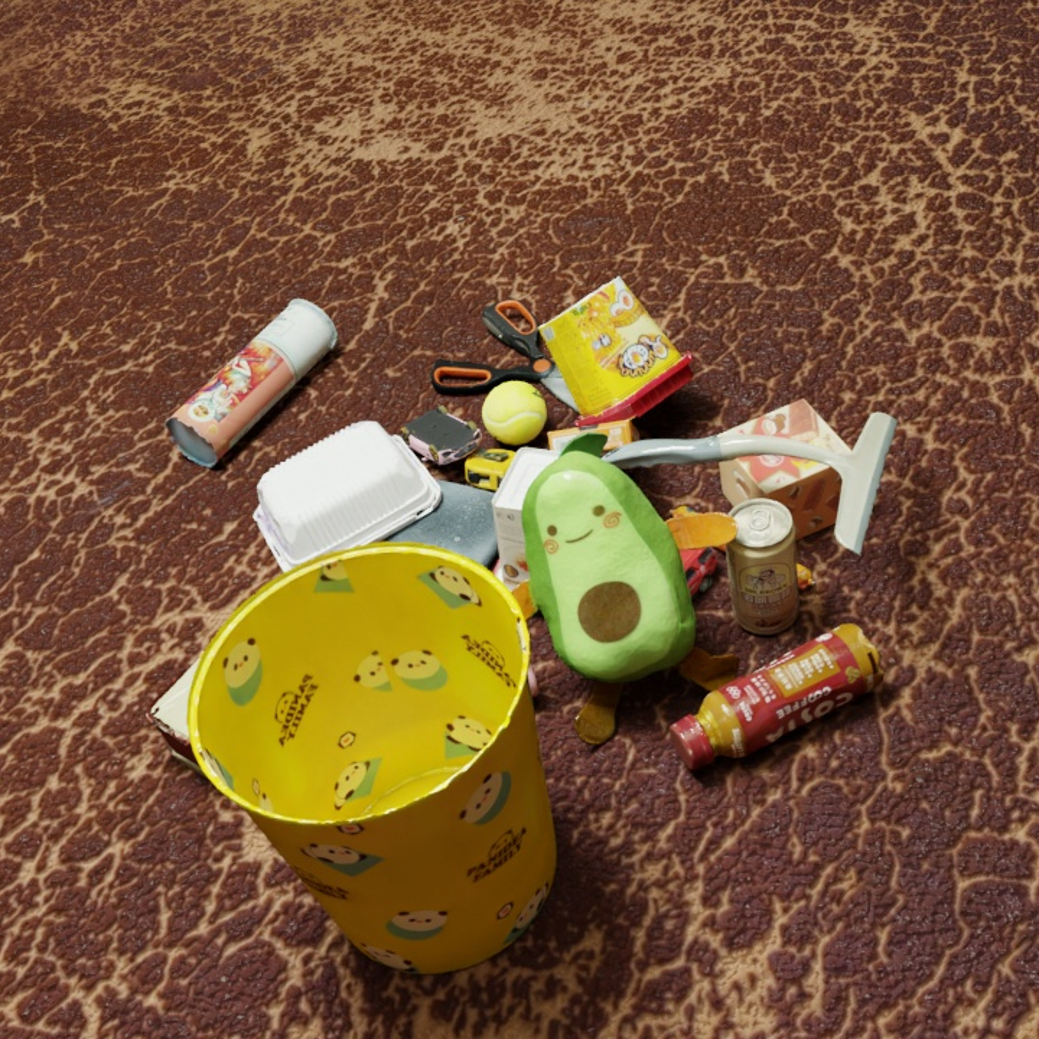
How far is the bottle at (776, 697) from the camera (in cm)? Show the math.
Edges: (678, 753), (878, 650)
Physical span ≈ 18.1 cm
Apparent span = √((878 - 678)² + (753 - 650)²) = 225 px
Focal length ≈ 1320 px
Depth = focal length × physical span / apparent span = 1320 × 18.1 / 225 = 106.2 cm
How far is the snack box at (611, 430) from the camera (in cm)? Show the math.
Edges: (547, 445), (637, 433)
Physical span ≈ 8.6 cm
Apparent span = √((637 - 547)² + (445 - 433)²) = 91 px
Depth = focal length × physical span / apparent span = 1320 × 8.6 / 91 = 124.7 cm
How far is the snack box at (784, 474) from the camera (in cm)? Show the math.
Edges: (803, 399), (803, 538)
Physical span ≈ 12.9 cm
Apparent span = 538 - 399 = 139 px
Depth = focal length × physical span / apparent span = 1320 × 12.9 / 139 = 122.5 cm
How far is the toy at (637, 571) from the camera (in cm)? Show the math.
Edges: (596, 433), (596, 746)
Physical span ≈ 25.5 cm
Apparent span = 746 - 433 = 313 px
Depth = focal length × physical span / apparent span = 1320 × 25.5 / 313 = 107.5 cm
